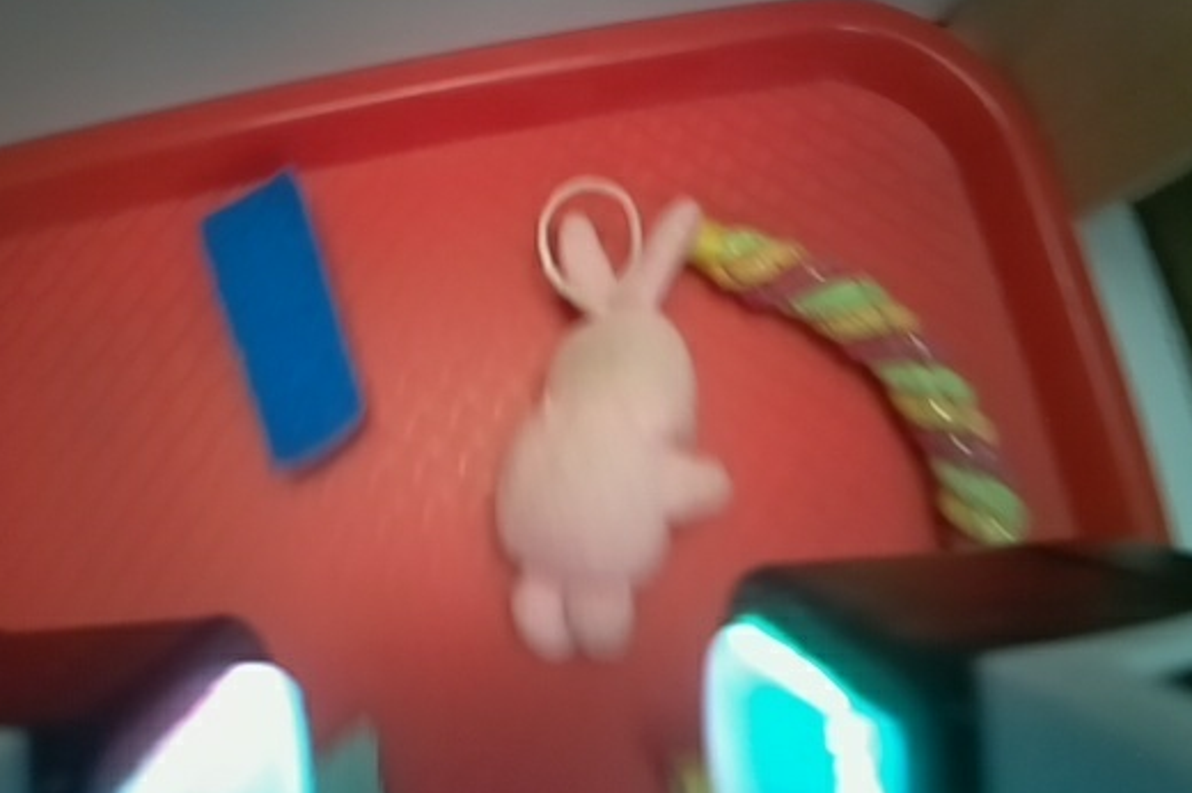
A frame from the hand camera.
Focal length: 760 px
Left/right direction to push the red tray at (42, 452) to the pink plush bunny: right.
Carrying the blue sponge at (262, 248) to the pink plush bunny means a horizontal move to the right in the frame.
Sliding the red tray at (42, 452) over to the blue sponge would move it in the image in this vertical direction: up.
In image terms, the vertical direction the pink plush bunny must move to reach the blue sponge is up.
